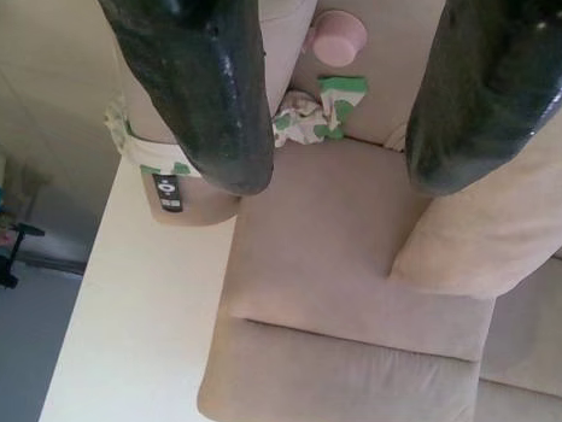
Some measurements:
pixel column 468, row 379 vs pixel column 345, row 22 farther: pixel column 468, row 379
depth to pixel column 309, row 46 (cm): 75
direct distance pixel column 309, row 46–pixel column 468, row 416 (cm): 84
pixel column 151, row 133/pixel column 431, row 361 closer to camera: pixel column 151, row 133
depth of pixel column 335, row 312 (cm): 99
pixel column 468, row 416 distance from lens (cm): 103
